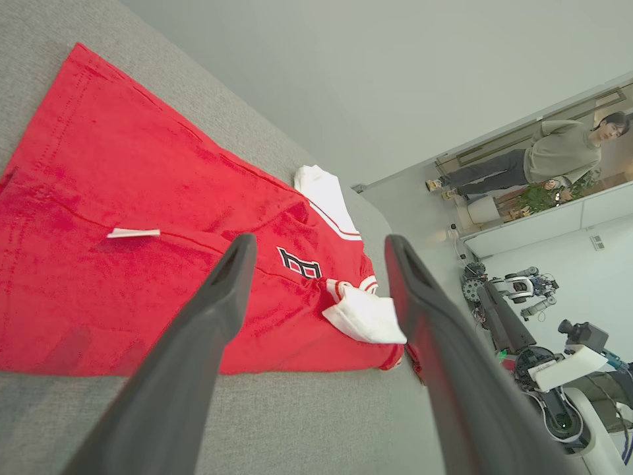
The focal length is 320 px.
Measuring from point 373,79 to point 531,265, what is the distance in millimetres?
2651

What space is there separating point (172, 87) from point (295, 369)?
27.4 cm

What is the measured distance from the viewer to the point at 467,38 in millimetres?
569

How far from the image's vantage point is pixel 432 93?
679 millimetres

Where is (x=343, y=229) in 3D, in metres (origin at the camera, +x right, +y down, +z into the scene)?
(0.036, -0.010, 0.426)

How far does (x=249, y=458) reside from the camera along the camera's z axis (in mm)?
236

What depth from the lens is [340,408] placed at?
34.0cm

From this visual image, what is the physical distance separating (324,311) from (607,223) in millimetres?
3059

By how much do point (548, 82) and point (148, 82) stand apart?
759 mm

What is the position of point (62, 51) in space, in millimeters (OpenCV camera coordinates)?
(-170, -125, 200)

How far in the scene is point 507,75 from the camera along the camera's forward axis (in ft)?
2.09

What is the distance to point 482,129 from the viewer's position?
775 mm

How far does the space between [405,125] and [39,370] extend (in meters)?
0.78

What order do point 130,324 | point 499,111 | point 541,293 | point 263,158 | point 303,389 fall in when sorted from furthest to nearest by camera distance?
point 541,293, point 499,111, point 263,158, point 303,389, point 130,324

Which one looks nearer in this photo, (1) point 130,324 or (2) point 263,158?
(1) point 130,324

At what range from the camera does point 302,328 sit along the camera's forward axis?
297mm

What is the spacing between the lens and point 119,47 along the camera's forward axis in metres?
0.24

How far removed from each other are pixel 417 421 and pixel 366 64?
25.08 inches

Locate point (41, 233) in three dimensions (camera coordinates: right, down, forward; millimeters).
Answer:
(-138, -2, 154)

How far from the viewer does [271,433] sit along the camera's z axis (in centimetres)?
25.6

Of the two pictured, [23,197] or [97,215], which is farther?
[97,215]

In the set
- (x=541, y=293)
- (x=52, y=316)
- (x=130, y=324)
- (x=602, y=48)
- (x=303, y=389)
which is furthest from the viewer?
(x=541, y=293)

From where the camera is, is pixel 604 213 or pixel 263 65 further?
pixel 604 213
